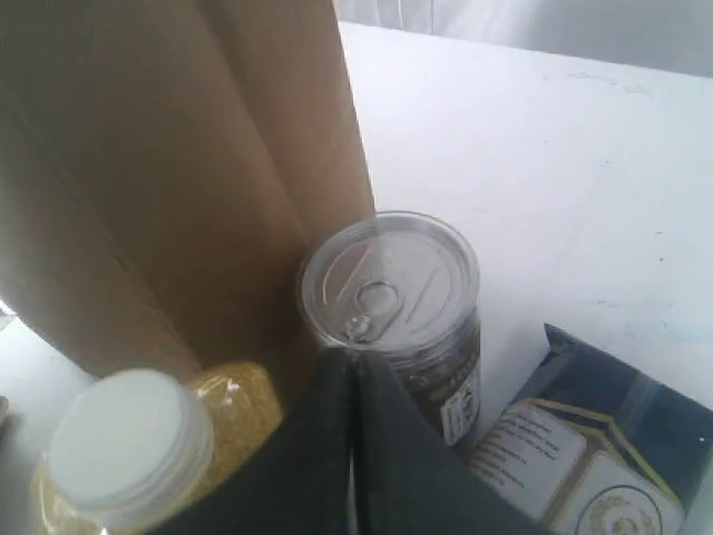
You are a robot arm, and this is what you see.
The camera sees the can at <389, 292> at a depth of two hundred twenty-one millimetres.
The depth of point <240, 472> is seventy-one millimetres.
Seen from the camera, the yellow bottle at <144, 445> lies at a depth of one hundred forty-seven millimetres.
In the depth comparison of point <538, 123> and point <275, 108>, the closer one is point <275, 108>.
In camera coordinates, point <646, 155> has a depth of four hundred twenty millimetres.
